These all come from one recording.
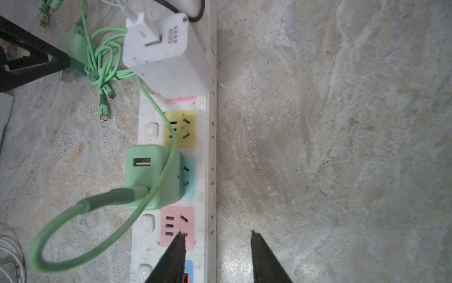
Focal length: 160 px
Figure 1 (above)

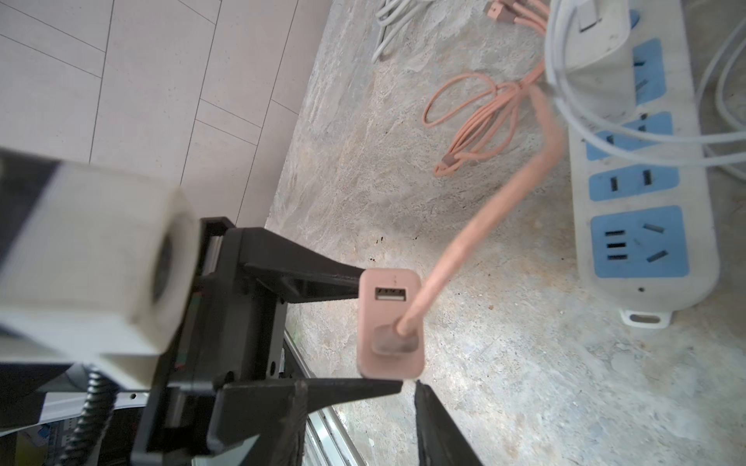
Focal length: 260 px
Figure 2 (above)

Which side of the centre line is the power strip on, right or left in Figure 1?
left
